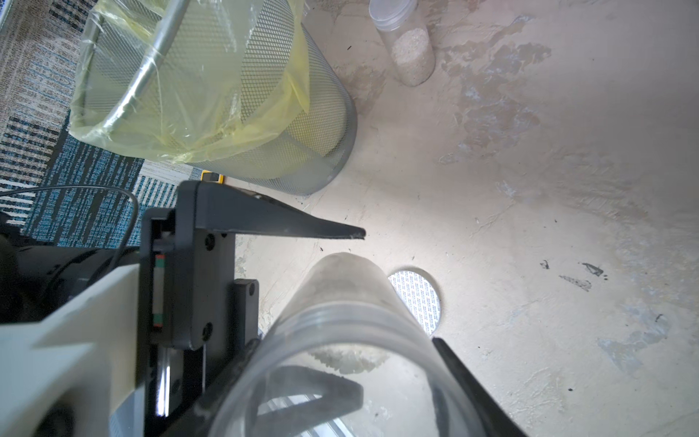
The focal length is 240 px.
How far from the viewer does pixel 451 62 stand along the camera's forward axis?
35.7 centimetres

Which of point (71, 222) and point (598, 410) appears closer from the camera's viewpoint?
point (598, 410)

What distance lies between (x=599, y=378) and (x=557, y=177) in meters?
0.188

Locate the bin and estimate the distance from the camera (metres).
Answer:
(328, 125), 0.353 metres

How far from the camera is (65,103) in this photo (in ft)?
1.604

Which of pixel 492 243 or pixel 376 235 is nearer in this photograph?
pixel 492 243

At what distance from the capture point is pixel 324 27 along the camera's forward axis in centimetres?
51.0

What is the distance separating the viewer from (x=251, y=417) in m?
0.079

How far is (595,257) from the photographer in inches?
9.69

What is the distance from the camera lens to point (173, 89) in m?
0.194

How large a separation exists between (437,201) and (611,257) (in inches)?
6.84

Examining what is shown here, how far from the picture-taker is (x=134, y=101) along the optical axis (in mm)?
189

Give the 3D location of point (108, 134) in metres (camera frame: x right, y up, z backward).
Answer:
(-0.198, 0.064, -0.205)

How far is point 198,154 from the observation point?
252 millimetres

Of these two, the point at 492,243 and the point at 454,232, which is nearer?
the point at 492,243

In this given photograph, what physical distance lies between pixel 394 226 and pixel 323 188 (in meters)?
0.147

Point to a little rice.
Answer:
(348, 359)

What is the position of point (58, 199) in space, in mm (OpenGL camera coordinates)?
(-617, 33, -527)

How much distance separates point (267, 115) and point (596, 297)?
37.5 cm
